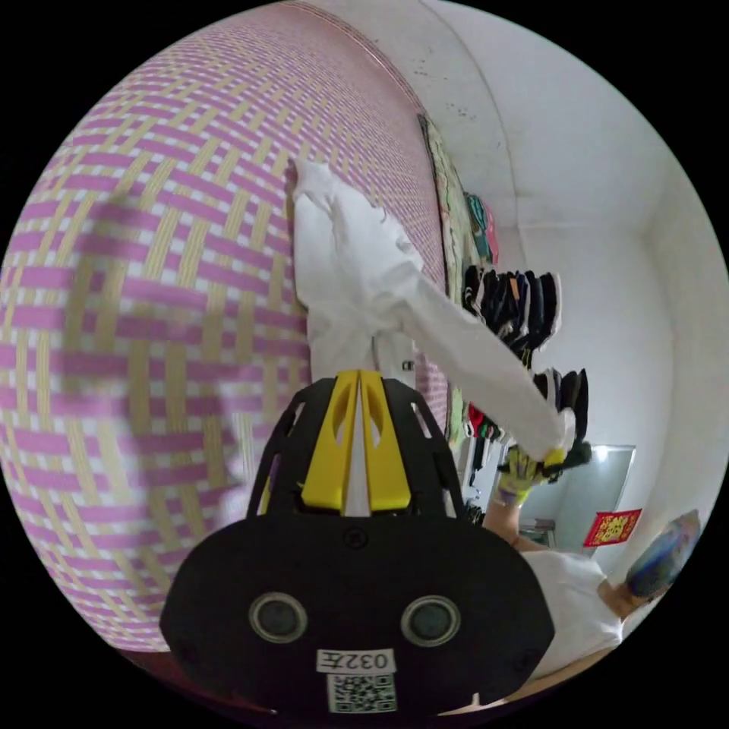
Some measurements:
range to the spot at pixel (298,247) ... 8.8 inches
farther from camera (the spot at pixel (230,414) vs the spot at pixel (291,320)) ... The spot at pixel (291,320)
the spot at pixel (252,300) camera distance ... 7.5 inches
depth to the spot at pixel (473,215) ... 57.9 inches
